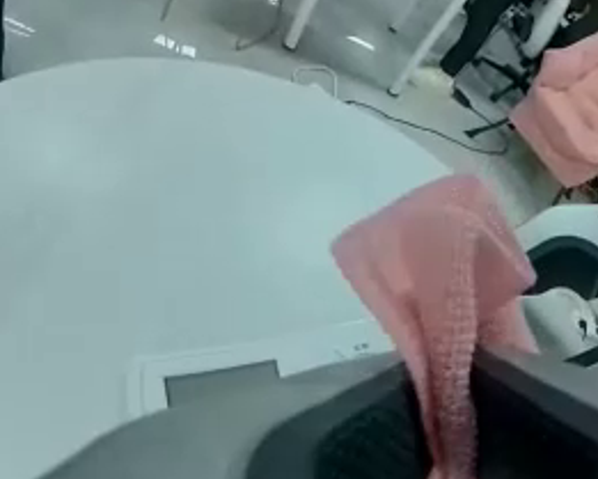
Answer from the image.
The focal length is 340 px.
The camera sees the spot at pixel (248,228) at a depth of 0.20 m.
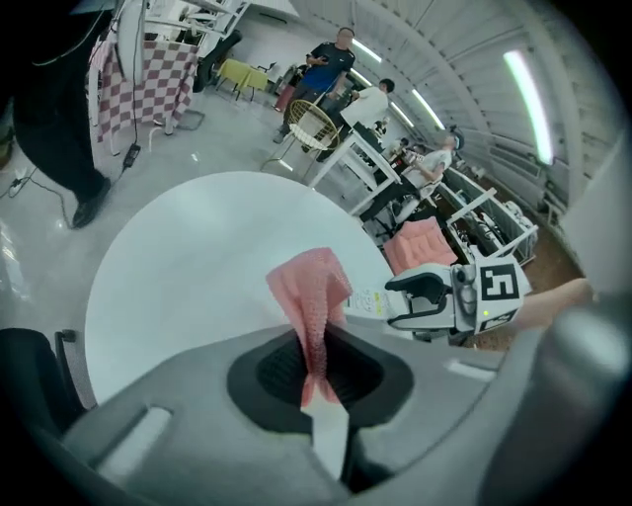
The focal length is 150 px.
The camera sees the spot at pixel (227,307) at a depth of 0.12 m.
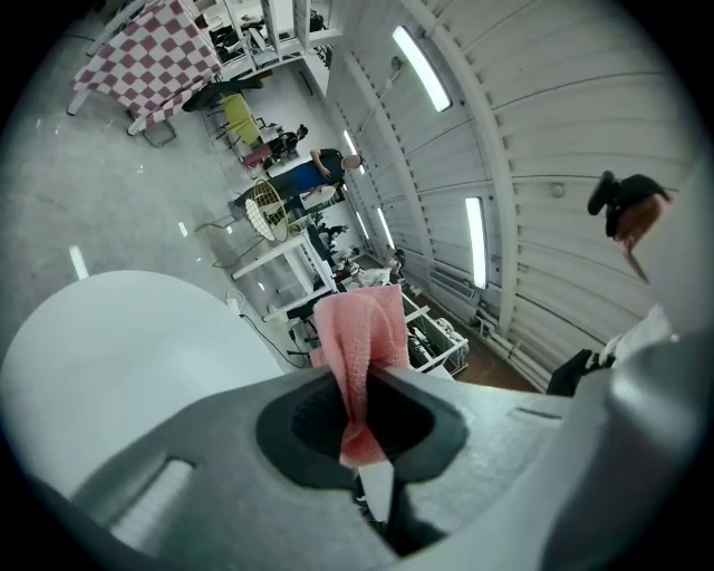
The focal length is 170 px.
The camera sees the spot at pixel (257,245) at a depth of 2.10 m.
